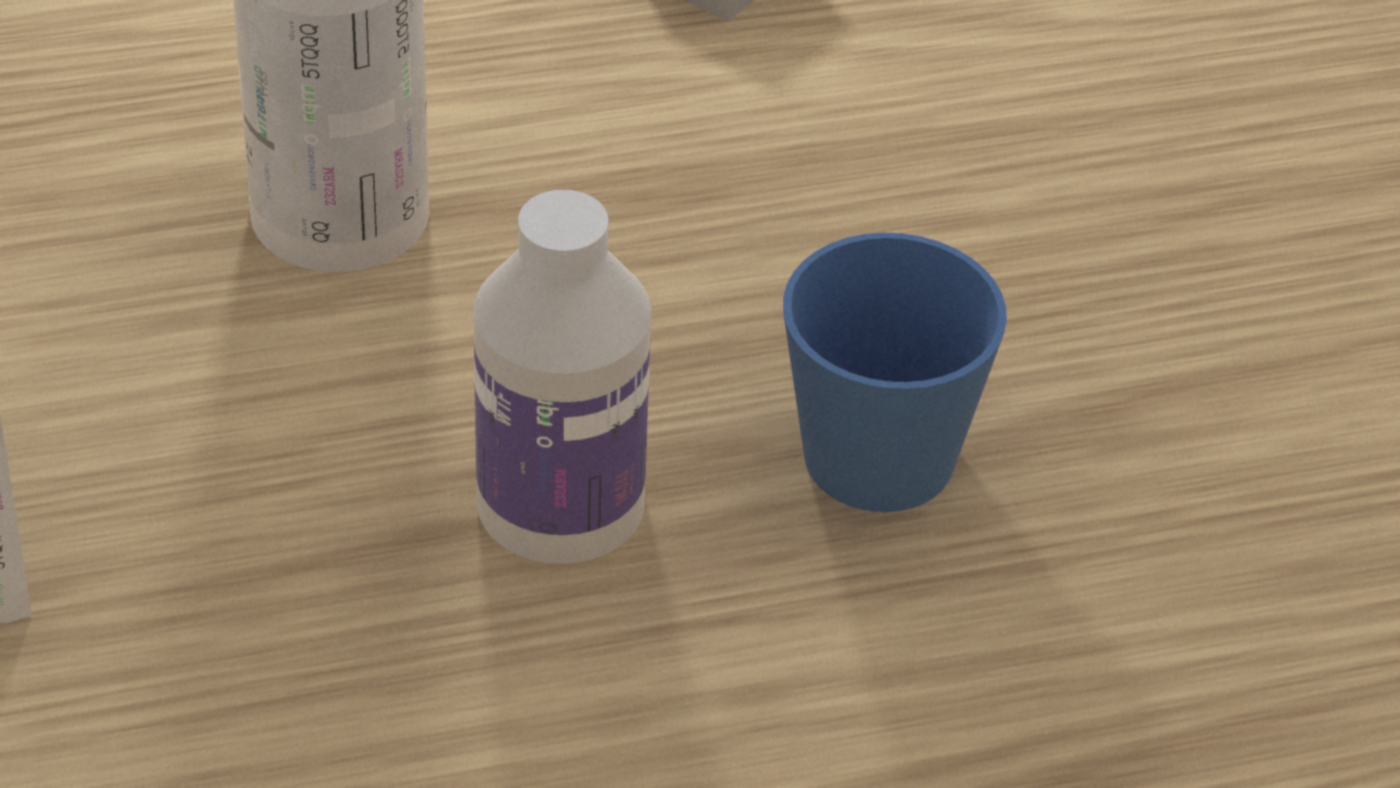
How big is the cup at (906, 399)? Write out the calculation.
Actual span ≈ 9.9 cm
Opposite edges: (883, 232), (922, 504)
Apparent span = √((922 − 883)² + (504 − 232)²) = 275 px
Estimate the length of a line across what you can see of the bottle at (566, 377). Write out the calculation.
Actual span ≈ 6.0 cm
Opposite edges: (474, 377), (648, 377)
Apparent span = 648 − 474 = 174 px
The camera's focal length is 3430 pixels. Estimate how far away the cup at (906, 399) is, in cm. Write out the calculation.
Depth = focal length × actual span / apparent span = 3430 × 9.9 / 275 = 123.5 cm
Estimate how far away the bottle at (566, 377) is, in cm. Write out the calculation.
Depth = focal length × actual span / apparent span = 3430 × 6.0 / 174 = 118.3 cm
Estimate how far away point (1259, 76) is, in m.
1.424
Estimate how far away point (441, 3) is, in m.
1.439
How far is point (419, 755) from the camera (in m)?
1.157
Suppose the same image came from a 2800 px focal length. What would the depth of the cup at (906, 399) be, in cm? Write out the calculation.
Depth = focal length × actual span / apparent span = 2800 × 9.9 / 275 = 100.8 cm
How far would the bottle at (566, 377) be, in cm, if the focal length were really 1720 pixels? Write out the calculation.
Depth = focal length × actual span / apparent span = 1720 × 6.0 / 174 = 59.3 cm
